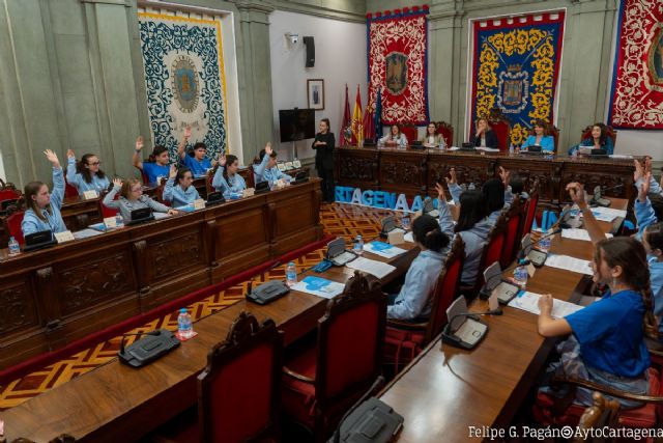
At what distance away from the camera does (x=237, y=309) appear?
2.97 metres

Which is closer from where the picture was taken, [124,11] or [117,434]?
[117,434]

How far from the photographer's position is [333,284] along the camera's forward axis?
10.8 feet

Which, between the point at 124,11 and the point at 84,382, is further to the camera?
the point at 124,11

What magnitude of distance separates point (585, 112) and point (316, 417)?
7800 mm

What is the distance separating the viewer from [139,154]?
668 cm

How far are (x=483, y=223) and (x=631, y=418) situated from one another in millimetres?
1826

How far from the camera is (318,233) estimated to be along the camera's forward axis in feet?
21.2

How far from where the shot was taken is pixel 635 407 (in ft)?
7.30

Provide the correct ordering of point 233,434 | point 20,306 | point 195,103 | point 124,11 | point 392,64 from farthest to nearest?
point 392,64
point 195,103
point 124,11
point 20,306
point 233,434

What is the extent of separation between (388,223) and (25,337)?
9.82 feet

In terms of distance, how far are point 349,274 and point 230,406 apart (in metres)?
1.64

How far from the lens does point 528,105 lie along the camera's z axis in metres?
9.13

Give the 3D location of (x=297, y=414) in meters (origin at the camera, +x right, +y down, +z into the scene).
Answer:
(-0.18, 1.01, 2.60)

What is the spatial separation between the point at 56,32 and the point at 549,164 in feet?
21.5

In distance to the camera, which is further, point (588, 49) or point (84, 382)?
point (588, 49)

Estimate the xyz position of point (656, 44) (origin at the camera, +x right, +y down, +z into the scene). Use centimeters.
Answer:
(500, -273, 768)

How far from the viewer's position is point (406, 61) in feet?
33.5

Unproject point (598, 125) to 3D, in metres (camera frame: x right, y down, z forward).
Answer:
(3.91, -1.41, 7.32)

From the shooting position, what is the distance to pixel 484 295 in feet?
9.61

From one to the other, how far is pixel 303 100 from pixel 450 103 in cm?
286

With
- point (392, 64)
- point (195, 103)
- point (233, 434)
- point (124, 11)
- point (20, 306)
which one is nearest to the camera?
point (233, 434)

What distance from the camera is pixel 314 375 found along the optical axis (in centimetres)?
275
